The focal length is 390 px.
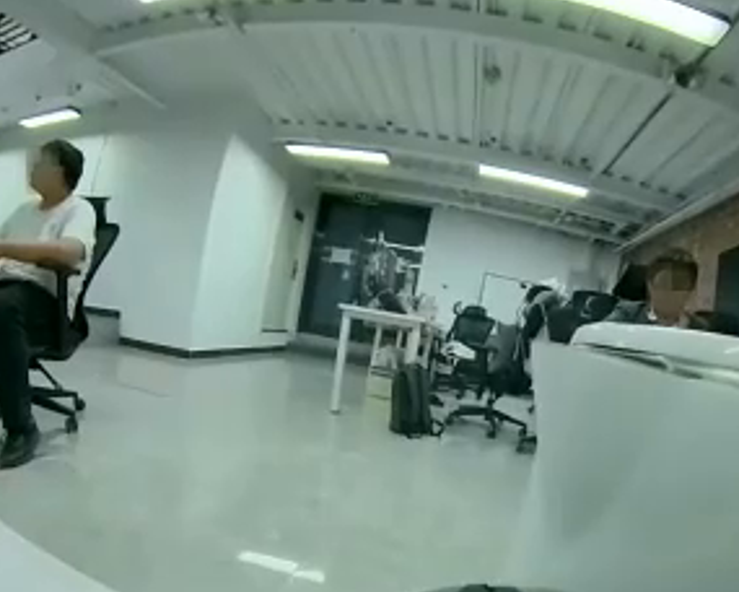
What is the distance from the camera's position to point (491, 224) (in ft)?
15.394

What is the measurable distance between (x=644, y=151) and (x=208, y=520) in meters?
4.367

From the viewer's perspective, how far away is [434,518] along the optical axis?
1.299 metres

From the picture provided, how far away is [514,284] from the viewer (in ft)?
14.899

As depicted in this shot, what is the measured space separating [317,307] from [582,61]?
12.826 ft

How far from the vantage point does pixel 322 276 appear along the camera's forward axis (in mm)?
5199

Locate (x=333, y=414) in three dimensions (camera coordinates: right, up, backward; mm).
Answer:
(-272, -801, -2682)

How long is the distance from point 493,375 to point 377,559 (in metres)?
1.929

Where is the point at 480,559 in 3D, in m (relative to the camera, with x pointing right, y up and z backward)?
(0.318, -0.827, -1.015)

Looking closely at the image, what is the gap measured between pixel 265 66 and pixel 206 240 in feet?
5.719

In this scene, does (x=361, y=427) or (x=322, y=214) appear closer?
(x=361, y=427)

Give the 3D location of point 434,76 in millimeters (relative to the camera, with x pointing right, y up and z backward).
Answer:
(473, 1935, -3362)

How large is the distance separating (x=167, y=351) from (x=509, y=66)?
411.3cm

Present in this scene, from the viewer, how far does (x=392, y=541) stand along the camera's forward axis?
1.110 meters

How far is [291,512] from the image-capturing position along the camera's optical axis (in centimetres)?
124.9

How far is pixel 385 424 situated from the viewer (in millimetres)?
2597

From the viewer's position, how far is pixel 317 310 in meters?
5.162

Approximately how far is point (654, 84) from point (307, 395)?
11.237ft

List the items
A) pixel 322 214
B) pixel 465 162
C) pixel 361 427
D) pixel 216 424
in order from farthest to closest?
pixel 322 214 > pixel 465 162 > pixel 361 427 > pixel 216 424

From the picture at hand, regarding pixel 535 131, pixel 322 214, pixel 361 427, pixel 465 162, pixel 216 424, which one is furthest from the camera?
pixel 322 214

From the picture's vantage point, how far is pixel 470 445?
2311 millimetres

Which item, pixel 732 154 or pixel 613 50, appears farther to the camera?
pixel 732 154
